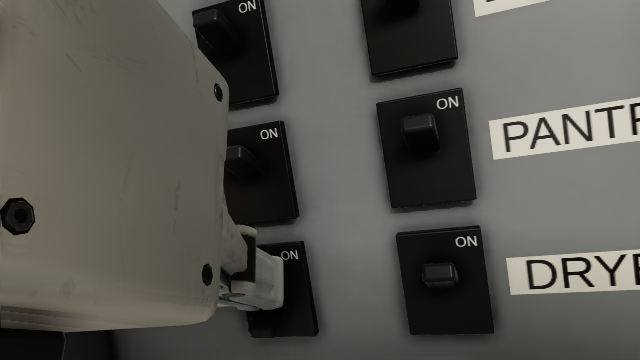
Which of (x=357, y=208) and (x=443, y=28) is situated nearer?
(x=443, y=28)

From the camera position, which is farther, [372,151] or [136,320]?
[372,151]

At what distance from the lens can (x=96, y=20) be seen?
67mm

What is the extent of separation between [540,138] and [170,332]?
0.23m

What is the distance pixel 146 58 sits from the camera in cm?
7.8

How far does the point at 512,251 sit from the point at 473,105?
71mm

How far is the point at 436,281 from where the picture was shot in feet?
0.63

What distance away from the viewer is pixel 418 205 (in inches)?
8.43

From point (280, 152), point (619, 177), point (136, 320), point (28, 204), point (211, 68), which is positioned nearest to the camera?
point (28, 204)

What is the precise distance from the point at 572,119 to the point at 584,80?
1.7 centimetres

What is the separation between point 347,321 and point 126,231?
0.624 ft

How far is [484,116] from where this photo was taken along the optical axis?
20.5cm

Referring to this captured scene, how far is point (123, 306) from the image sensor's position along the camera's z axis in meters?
0.07

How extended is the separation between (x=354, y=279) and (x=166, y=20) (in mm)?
177

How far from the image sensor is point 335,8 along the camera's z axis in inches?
8.63

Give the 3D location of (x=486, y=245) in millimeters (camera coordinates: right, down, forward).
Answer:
(79, 31, 213)

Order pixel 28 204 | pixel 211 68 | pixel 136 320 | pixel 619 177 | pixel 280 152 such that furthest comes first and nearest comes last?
1. pixel 280 152
2. pixel 619 177
3. pixel 211 68
4. pixel 136 320
5. pixel 28 204

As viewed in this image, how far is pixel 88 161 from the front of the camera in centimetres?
6.2

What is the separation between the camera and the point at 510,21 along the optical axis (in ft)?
0.65

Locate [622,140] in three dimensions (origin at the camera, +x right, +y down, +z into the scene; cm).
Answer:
(12.9, -1.7, 19.0)

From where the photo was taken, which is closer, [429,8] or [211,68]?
[211,68]

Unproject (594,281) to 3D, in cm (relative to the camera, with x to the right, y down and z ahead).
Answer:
(12.3, 4.6, 20.0)

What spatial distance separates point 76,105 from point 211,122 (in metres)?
0.04
